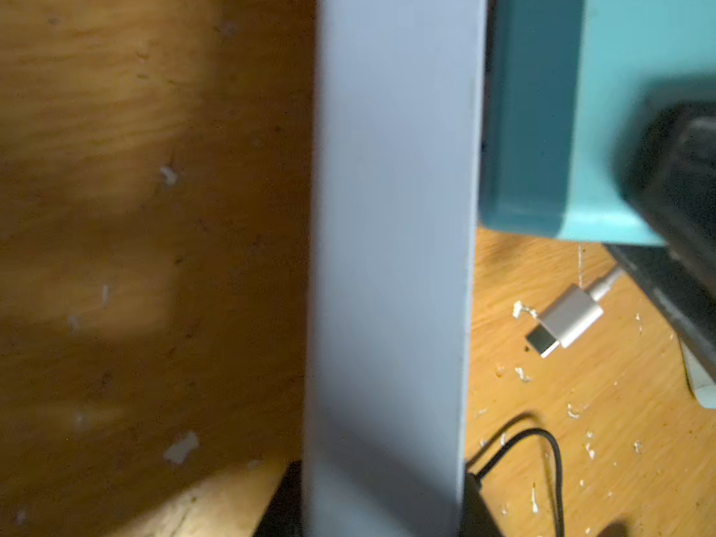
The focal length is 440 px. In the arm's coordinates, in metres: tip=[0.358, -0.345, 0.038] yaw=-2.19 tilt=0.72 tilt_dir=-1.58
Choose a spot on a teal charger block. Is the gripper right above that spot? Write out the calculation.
Teal charger block: at (613, 43)
Where the gripper would land: (310, 429)
Error right in the picture: about 0.016 m
Error up in the picture: about 0.079 m
Picture right, in the arm's axes = (cos(yaw), sin(yaw)) = (cos(-2.19), sin(-2.19)) = (-0.580, -0.814)
Picture up, in the arm's axes = (-sin(yaw), cos(yaw)) = (0.814, -0.580)
Move = error right * picture right + error up * picture up = 0.016 * (-0.580, -0.814) + 0.079 * (0.814, -0.580) = (0.055, -0.059) m
New position = tip + move = (0.358, -0.345) + (0.055, -0.059) = (0.413, -0.404) m
Distance to move = sqrt(0.055^2 + (-0.059)^2) = 0.081 m
Lined up (within 0.02 m)? 0.081 >= 0.02, so no
